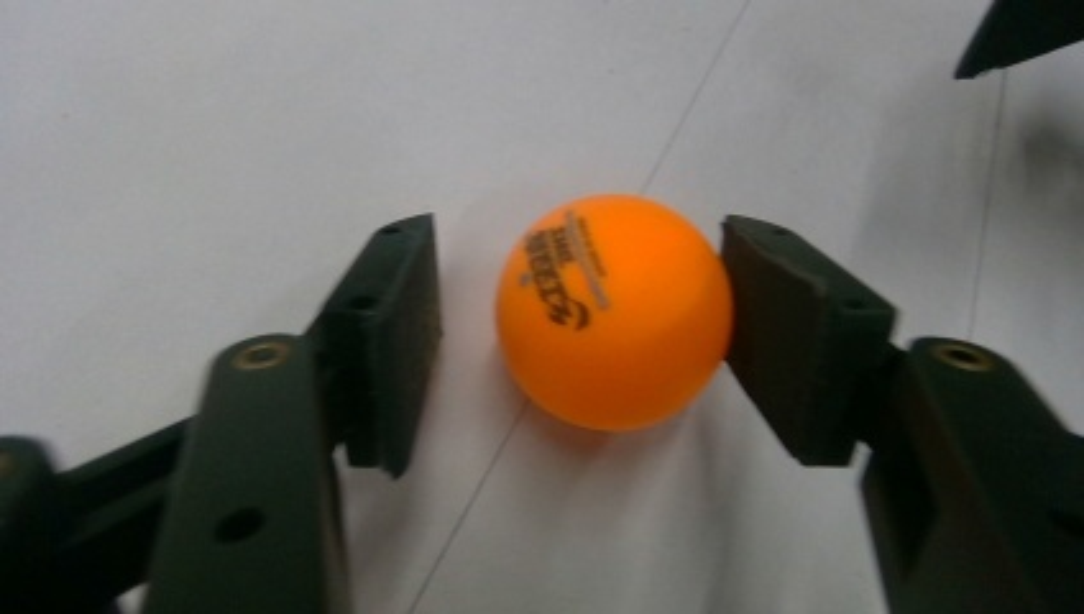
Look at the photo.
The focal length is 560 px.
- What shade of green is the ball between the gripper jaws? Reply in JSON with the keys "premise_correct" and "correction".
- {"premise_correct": false, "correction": "The ball is orange, not green."}
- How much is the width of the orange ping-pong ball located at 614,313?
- 3.6 cm
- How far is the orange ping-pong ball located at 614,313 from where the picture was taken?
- 7.9 cm
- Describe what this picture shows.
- An orange ping-pong ball with dark printing on it sits between the two dark jaws of a gripper, on a pale surface crossed by thin lines.
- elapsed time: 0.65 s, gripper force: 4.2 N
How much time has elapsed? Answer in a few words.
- 0.65 s
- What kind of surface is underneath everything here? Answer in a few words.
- A plain whitish surface with thin lines
